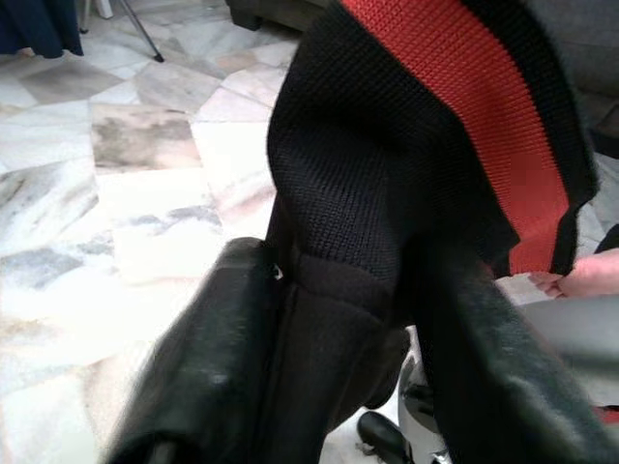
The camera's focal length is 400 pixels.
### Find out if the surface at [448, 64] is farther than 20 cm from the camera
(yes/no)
No.

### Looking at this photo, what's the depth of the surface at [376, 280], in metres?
Approx. 0.07 m.

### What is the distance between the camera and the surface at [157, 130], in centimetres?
Approx. 122 cm.

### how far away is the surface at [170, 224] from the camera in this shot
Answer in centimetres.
Approx. 102 cm.

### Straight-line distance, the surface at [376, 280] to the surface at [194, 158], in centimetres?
Approx. 117 cm.

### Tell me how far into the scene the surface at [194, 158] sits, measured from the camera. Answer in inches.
Approx. 46 in.

